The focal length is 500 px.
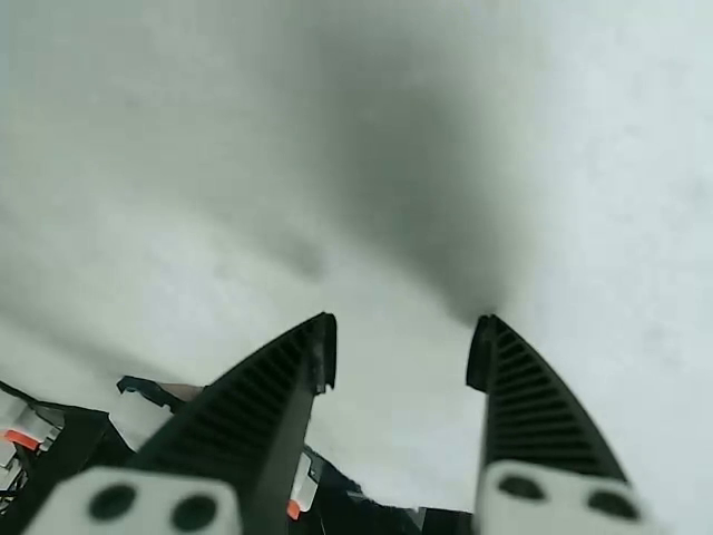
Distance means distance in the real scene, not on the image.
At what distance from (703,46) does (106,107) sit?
0.111 meters

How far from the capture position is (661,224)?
89 millimetres

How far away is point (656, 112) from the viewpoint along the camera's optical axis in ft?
0.247

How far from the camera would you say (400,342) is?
0.471ft

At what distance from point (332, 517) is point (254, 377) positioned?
0.306 meters

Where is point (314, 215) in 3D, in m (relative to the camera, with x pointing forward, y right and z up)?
(0.117, -0.008, 0.010)

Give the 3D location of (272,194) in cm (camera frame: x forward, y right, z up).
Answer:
(11.6, -1.8, 1.5)

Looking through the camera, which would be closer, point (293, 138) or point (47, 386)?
point (293, 138)

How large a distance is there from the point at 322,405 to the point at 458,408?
0.186 ft

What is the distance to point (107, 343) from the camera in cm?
22.2

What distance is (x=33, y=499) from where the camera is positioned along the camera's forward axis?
0.305m

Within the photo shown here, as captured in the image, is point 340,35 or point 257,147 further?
point 257,147

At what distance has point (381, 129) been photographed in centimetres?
9.4

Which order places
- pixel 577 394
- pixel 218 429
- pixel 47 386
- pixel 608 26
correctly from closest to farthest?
1. pixel 608 26
2. pixel 218 429
3. pixel 577 394
4. pixel 47 386

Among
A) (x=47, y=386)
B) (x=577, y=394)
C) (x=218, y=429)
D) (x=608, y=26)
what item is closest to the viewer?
(x=608, y=26)

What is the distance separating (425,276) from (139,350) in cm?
14.7

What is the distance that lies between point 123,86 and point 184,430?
7.1 centimetres

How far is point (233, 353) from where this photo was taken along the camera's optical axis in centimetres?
18.7

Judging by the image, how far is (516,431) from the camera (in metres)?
0.088

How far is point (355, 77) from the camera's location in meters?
0.088

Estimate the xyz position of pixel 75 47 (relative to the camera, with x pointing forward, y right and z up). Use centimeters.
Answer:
(10.3, -5.6, 4.3)

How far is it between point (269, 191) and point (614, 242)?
72mm

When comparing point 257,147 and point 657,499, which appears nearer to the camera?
point 257,147
